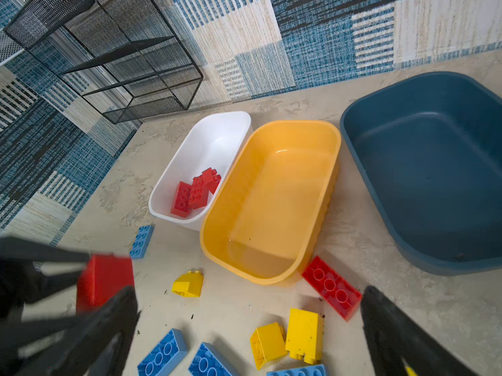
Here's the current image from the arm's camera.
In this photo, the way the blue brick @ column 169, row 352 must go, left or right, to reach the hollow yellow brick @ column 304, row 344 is right.
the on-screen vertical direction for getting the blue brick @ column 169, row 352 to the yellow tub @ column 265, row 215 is up
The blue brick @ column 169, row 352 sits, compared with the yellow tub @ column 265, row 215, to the left in the photo.
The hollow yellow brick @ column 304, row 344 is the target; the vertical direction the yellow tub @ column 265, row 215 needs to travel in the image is down.
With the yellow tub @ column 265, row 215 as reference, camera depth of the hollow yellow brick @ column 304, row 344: closer.
